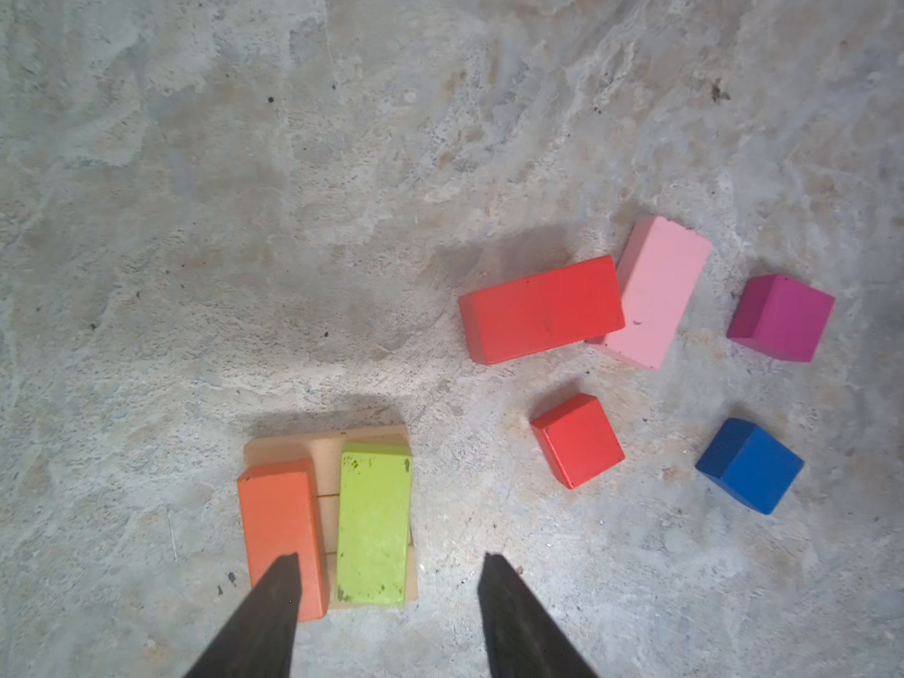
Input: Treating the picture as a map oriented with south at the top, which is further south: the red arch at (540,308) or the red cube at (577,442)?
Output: the red arch
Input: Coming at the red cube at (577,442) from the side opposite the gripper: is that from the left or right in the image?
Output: right
